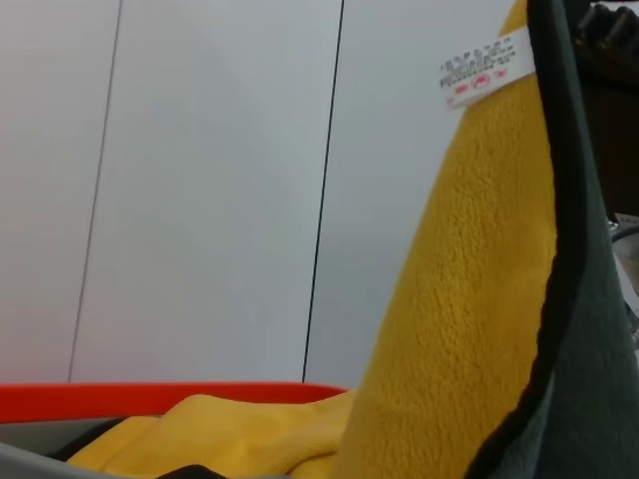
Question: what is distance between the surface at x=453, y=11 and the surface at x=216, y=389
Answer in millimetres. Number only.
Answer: 579

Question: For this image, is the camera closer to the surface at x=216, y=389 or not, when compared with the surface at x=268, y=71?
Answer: Yep.

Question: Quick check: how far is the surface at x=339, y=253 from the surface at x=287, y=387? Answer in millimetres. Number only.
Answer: 303

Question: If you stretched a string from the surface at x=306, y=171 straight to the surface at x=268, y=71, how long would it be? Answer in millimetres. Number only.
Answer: 143

